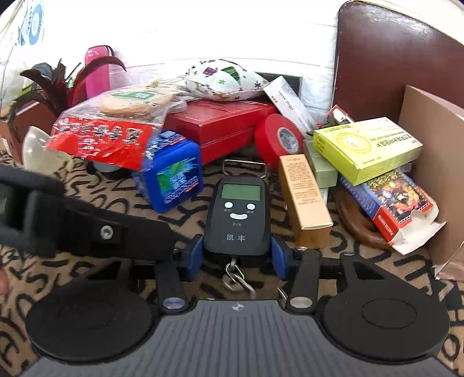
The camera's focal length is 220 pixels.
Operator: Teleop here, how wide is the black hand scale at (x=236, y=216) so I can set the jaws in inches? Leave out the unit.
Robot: 1.6
